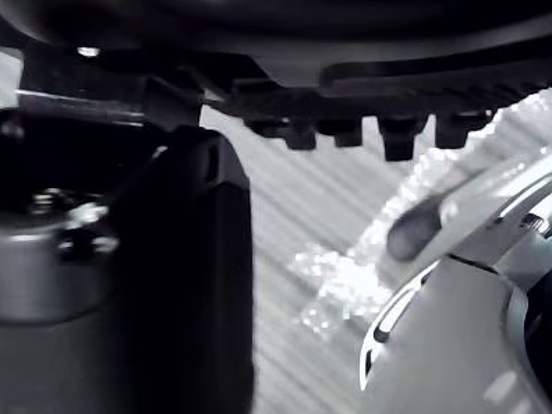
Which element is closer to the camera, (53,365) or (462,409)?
(53,365)

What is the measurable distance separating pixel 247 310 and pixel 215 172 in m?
0.03

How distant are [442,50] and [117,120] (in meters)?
0.04

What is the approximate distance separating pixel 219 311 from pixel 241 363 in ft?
0.04

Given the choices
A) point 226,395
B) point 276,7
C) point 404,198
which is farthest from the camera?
point 404,198

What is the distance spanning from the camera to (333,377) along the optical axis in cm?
65.7

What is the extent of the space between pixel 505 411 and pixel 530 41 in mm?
76

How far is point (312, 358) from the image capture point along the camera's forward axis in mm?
658

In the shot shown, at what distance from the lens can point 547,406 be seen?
82mm

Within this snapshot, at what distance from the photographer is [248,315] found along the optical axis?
3.03 inches

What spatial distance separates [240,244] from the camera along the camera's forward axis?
73mm

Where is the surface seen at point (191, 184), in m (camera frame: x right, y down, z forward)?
(-0.012, -0.003, 0.064)

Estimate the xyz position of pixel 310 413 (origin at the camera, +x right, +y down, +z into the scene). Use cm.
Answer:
(5.6, 32.4, 67.8)

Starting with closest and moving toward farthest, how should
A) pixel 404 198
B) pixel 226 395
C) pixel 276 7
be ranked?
pixel 276 7 < pixel 226 395 < pixel 404 198

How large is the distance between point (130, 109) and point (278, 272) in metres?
0.59

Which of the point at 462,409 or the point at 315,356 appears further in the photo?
the point at 315,356

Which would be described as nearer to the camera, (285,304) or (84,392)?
(84,392)

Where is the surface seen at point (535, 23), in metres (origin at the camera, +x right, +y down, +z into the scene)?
(0.031, -0.022, 0.045)

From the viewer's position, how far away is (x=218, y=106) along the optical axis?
7.2 cm

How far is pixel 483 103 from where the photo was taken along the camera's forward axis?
6.9 cm

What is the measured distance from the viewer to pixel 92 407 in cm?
5.7

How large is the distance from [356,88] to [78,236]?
0.04 metres

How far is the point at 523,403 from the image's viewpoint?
83 mm
